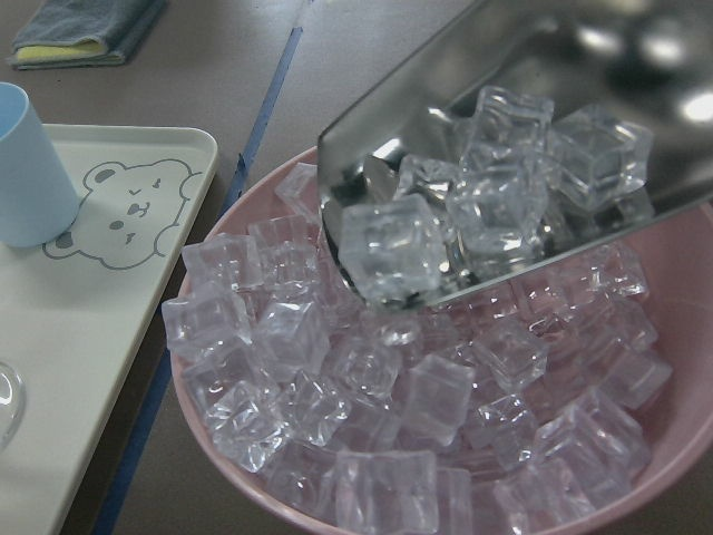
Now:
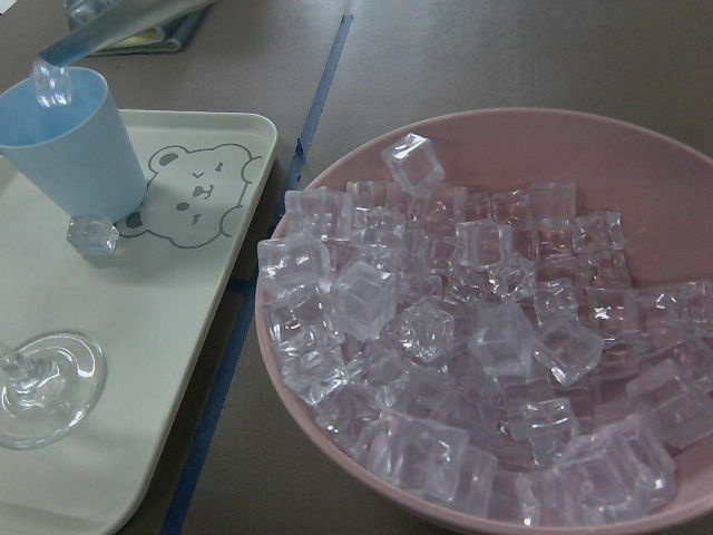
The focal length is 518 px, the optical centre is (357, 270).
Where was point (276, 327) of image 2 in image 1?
moved
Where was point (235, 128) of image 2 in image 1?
[176, 143]
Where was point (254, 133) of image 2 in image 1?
[194, 148]
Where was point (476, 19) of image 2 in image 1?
[425, 32]
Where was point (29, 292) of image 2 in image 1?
out of view
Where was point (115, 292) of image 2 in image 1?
[39, 317]
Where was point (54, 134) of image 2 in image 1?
out of view
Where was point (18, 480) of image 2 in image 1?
out of view
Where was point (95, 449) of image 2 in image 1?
[7, 488]
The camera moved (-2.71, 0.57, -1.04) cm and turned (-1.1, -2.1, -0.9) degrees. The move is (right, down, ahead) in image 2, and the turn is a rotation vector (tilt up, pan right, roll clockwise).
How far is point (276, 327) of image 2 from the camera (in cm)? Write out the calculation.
Match in image 1: it moved, so can't triangulate
Depth ≈ 20.1 cm
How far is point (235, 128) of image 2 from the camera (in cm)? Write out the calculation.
Match in image 1: (176, 143)
Lens distortion: small
With the camera's turn undone = (176, 143) rotated by (1.1, 2.1, 0.9) degrees = (198, 131)
Disparity in x = 198 - 235 = -37 px
Pixels from centre = 198 - 357 = -159 px
Depth = (focal length * move right - pixels from centre * move ahead) / disparity = (518 * (-2.71) - (-159) * (-1.04)) / (-37) = (-1403.78 - 165.36) / (-37) = -1569.14 / (-37) = 42.4 cm
